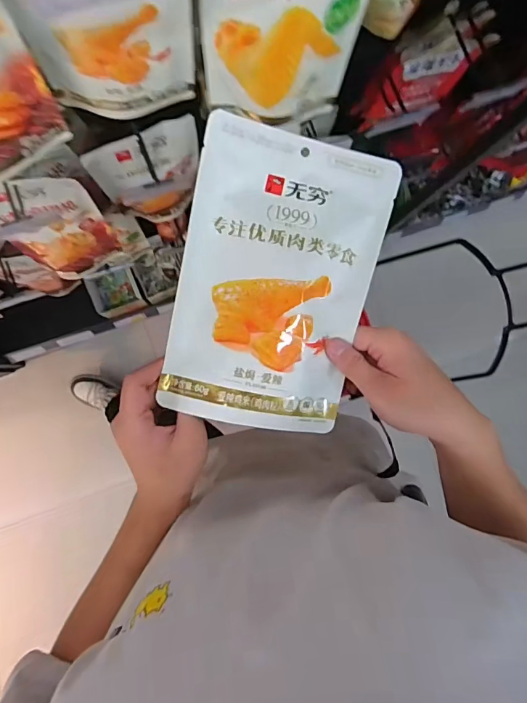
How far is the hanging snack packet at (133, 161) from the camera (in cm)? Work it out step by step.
Edges: (81, 164), (194, 118)
Physical size ~ 21.0 cm
Apparent size = sqrt((194 - 81)**2 + (164 - 118)**2) = 122 px
Focal length ~ 440 px
Depth = focal length * physical size / apparent size = 440 * 21.0 / 122 = 75.7 cm
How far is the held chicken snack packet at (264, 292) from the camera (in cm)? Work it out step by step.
Edges: (307, 137), (230, 424)
Physical size ~ 25.5 cm
Apparent size = sqrt((307 - 230)**2 + (424 - 137)**2) = 297 px
Depth = focal length * physical size / apparent size = 440 * 25.5 / 297 = 37.8 cm
